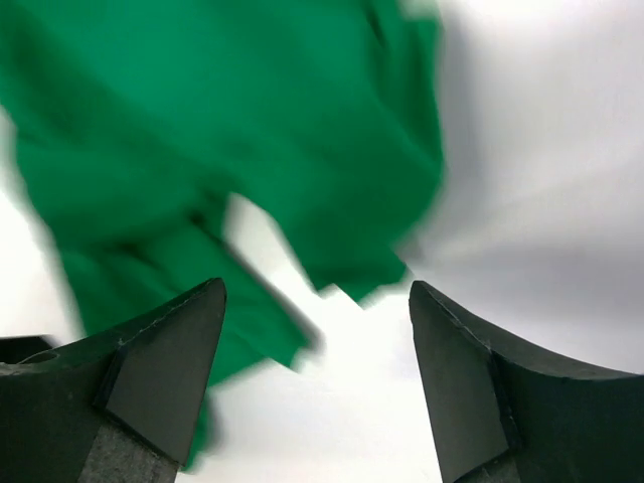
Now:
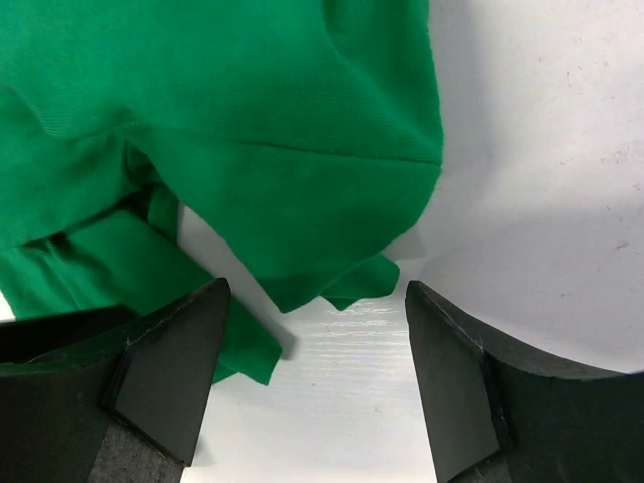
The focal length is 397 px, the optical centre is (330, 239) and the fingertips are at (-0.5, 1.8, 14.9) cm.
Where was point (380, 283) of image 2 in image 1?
[384, 273]
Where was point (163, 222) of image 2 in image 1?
[219, 229]
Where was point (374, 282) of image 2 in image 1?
[380, 272]
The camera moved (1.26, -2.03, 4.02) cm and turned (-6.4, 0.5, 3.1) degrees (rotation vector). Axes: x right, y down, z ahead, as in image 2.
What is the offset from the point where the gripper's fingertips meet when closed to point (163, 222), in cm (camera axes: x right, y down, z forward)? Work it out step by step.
In image 1: (219, 229)
Lens distortion: small
With the camera's turn undone = (219, 229) rotated by (6.4, -0.5, -3.1) degrees = (213, 190)
Parallax in x = 213 - 163 = 50 px
Pixels from centre = 213 - 330 = -117 px
Depth = (focal length × move right - pixels from centre × move ahead) / parallax = (397 × 1.26 - (-117) × 4.02) / 50 = (500.22 - (-470.34)) / 50 = 970.56 / 50 = 19.4 cm
Right of the camera = (x - centre x) × depth / focal length = (163 - 330) × 19.4 / 397 = -8.2 cm
Down from the camera = (y - centre y) × depth / focal length = (222 - 239) × 19.4 / 397 = -0.8 cm
From the fingertips = (right, down, depth) - fingertips = (-8.2, -0.8, 19.4) - (-0.5, 1.8, 14.9) = (-7.7, -2.6, 4.5) cm
Between the fingers? no
